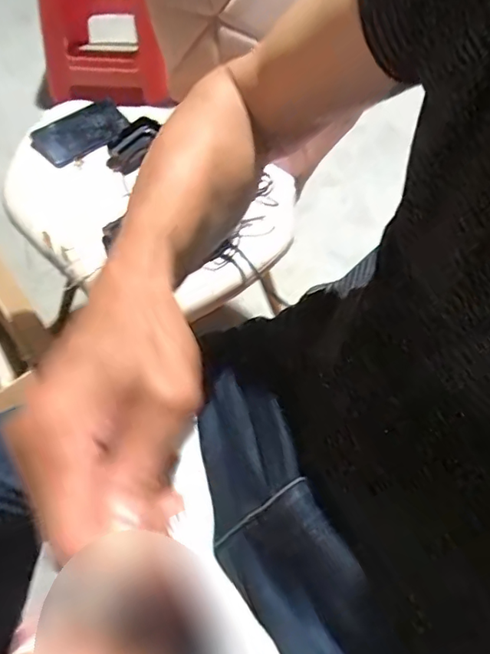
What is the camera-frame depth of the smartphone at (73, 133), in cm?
85.5
